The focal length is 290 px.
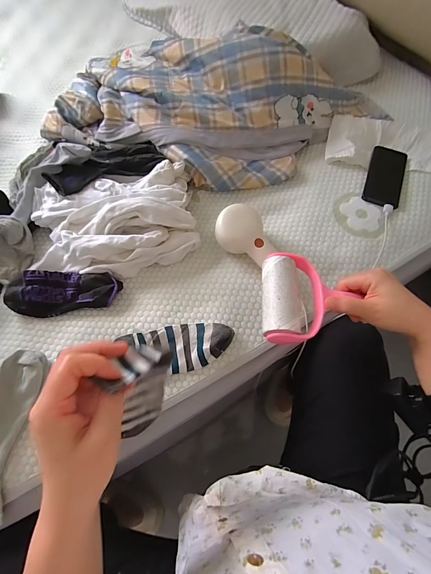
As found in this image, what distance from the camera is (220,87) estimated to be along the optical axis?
594 millimetres

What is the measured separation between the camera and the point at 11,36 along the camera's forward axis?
34.46 inches

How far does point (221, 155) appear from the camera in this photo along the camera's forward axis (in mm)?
581

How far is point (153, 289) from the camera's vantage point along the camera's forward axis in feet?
1.654

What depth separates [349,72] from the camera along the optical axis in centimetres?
70.3

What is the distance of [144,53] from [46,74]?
1.180 ft

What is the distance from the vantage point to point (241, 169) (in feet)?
1.900

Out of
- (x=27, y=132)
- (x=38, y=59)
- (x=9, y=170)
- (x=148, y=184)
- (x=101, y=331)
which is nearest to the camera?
(x=101, y=331)

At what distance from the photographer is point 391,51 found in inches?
30.08

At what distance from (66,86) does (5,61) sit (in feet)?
0.794

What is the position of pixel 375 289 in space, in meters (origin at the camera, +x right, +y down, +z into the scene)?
(0.197, 0.003, 0.362)

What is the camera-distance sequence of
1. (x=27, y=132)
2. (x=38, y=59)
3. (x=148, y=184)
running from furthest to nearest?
(x=38, y=59), (x=27, y=132), (x=148, y=184)

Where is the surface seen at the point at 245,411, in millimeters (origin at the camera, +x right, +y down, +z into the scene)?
(148, 620, 1454)

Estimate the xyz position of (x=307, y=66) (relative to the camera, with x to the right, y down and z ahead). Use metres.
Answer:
(0.185, -0.444, 0.590)

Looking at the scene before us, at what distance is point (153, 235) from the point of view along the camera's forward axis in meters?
0.485

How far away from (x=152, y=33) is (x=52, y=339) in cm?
88.9

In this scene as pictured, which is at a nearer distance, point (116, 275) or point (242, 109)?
point (116, 275)

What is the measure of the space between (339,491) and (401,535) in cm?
20.7

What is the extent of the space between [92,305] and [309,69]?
2.049 ft

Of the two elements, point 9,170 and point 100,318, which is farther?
point 9,170

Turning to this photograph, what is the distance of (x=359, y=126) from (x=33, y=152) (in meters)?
0.711

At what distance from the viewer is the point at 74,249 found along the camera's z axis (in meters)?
0.491

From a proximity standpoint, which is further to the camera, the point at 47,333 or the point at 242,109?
the point at 242,109
